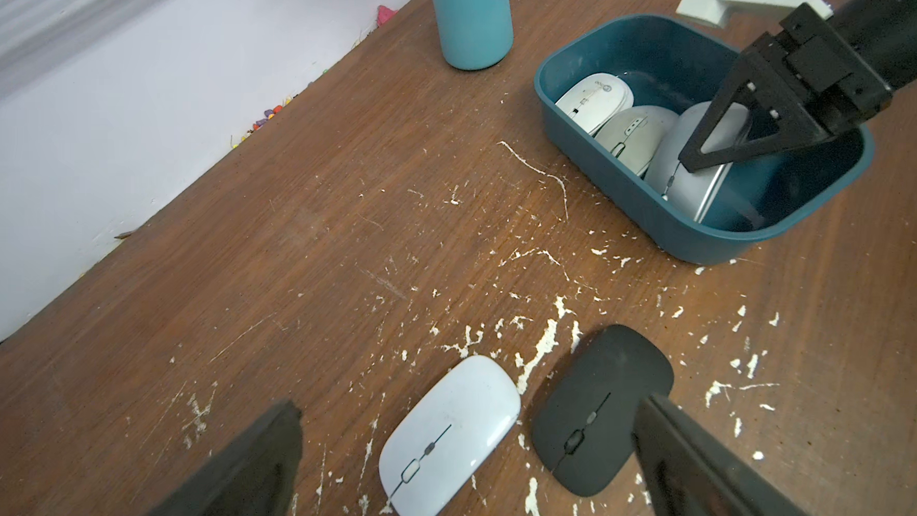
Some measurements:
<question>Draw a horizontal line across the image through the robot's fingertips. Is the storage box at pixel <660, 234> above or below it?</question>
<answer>Above.</answer>
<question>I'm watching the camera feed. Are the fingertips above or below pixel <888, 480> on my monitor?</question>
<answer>Above.</answer>
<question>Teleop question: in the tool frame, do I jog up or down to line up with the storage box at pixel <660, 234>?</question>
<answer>Down.</answer>
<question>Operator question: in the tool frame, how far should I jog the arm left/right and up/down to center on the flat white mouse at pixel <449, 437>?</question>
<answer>0.7 cm left; 14.7 cm down.</answer>
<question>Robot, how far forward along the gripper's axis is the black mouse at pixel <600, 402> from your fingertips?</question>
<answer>9.5 cm.</answer>
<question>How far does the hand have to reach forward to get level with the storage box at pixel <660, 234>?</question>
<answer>18.3 cm.</answer>
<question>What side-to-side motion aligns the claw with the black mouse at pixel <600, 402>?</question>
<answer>9.4 cm right.</answer>
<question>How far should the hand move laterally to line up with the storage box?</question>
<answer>16.1 cm right.</answer>
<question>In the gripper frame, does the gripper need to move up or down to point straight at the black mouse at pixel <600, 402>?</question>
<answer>Down.</answer>
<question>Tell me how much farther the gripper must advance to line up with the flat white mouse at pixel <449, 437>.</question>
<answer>8.9 cm.</answer>
